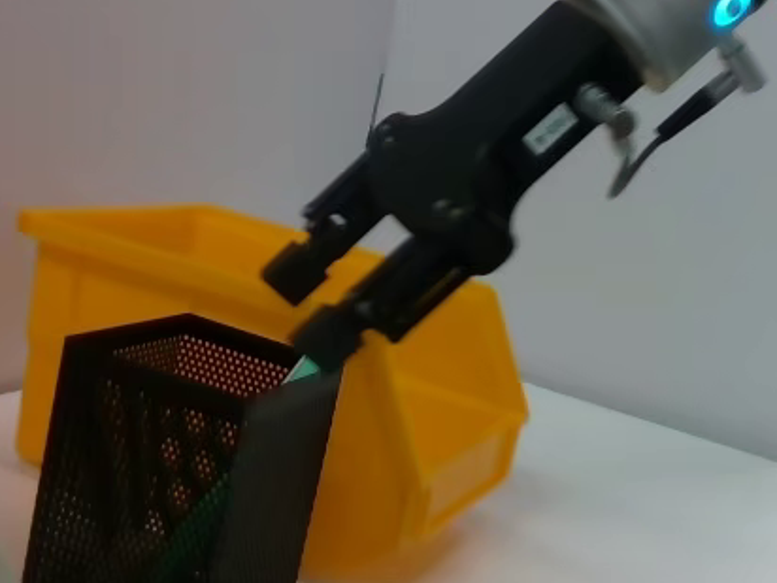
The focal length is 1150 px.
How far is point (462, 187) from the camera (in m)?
0.362
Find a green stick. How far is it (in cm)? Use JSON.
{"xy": [308, 368], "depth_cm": 41.6}
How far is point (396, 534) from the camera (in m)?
0.481
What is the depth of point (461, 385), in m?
0.599
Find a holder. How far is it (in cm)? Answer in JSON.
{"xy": [159, 529], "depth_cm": 38.2}
